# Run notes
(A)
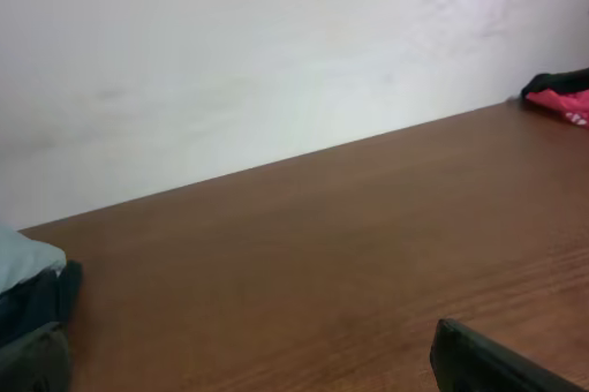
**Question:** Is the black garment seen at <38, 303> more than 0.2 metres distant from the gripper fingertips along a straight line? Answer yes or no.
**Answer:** Yes.

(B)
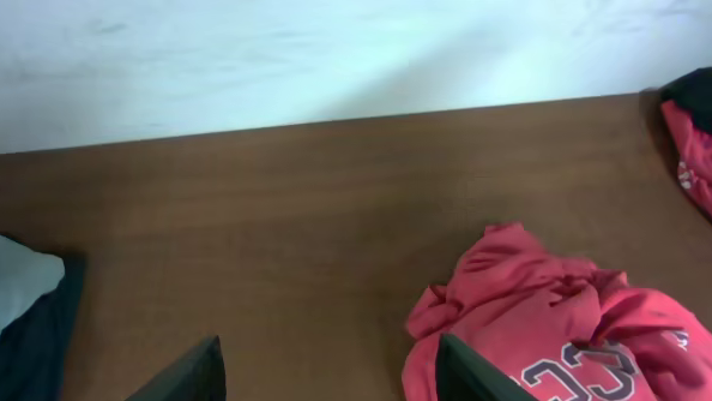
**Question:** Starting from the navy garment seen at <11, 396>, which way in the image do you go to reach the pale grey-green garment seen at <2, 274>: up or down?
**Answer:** up

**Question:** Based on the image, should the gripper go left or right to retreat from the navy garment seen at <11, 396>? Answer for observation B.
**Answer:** right

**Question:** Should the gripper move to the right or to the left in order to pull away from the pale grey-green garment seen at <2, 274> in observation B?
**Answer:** right

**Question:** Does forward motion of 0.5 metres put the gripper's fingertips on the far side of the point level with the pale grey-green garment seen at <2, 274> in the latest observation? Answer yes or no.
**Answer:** Yes.

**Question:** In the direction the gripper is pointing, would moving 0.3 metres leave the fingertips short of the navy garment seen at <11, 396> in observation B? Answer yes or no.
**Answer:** No.

